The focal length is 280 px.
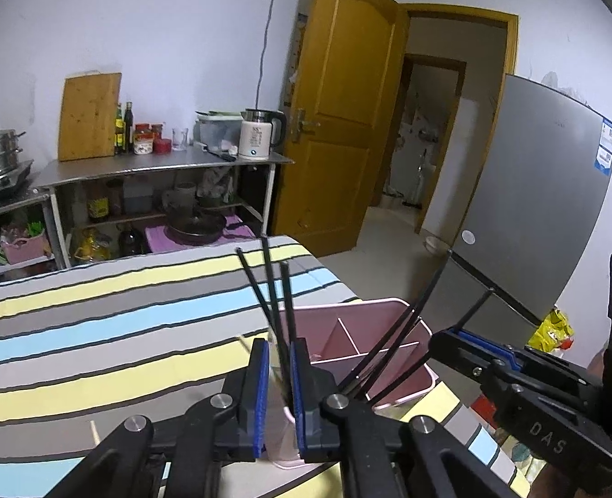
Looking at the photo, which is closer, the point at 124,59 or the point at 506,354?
the point at 506,354

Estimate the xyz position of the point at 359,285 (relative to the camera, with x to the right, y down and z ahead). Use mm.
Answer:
(355, 235, 1826)

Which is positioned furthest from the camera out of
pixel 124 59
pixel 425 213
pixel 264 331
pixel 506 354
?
pixel 425 213

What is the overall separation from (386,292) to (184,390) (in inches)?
67.27

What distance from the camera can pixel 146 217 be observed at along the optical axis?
1255 millimetres

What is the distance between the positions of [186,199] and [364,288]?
1.230 m

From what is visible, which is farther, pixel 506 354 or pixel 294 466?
pixel 294 466

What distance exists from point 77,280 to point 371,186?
1934 mm

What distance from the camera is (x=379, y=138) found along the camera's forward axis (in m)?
1.804

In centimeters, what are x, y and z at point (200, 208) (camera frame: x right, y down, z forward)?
(-55.1, -22.2, 139.8)

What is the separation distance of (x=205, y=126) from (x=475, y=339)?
1.465 m

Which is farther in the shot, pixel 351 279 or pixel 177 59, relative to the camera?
pixel 351 279

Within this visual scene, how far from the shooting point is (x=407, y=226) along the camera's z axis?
10.101 feet

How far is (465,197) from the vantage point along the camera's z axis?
2450 millimetres

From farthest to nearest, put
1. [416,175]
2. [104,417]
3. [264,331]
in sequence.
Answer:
[416,175] → [264,331] → [104,417]

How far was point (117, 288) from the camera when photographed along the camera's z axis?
15.05 inches

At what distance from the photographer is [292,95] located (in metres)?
1.302

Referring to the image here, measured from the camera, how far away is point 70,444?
157 mm

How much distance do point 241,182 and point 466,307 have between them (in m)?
1.368

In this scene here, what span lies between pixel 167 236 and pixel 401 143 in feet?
10.405

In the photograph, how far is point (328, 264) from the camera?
1.968m

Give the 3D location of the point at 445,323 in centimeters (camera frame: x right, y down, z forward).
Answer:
(61.2, 30.6, 107.4)

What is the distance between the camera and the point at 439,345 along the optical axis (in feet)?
0.473
